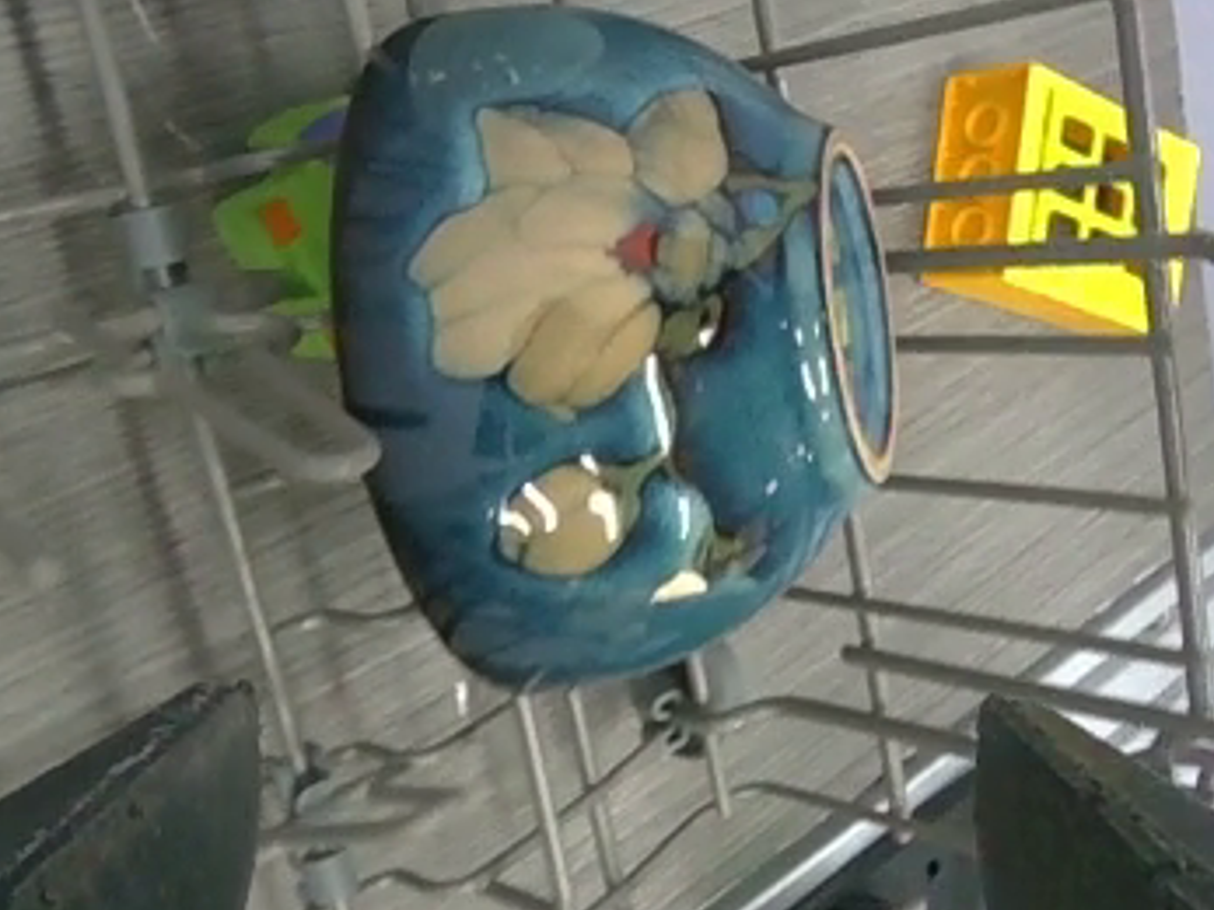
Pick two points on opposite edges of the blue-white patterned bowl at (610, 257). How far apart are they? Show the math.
True size ≈ 10.4 cm
Opposite edges: (568, 12), (661, 663)
Size in pixels = sqrt((661 - 568)^2 + (663 - 12)^2) = 658 px
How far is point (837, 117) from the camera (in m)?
0.431
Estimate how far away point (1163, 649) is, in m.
0.558
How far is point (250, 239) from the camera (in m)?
0.310
